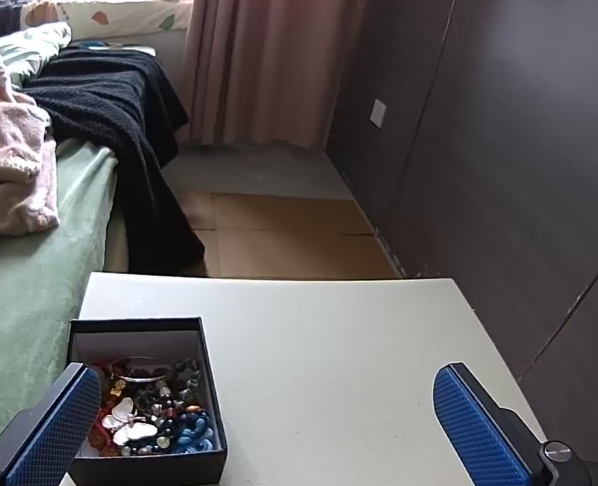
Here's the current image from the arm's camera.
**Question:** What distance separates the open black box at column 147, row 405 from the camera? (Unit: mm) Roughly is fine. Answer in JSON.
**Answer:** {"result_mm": 250}

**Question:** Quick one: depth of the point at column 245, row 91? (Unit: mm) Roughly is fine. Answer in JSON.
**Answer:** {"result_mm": 1547}

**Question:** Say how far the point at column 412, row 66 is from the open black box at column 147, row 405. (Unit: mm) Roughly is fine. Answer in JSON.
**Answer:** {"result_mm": 1227}

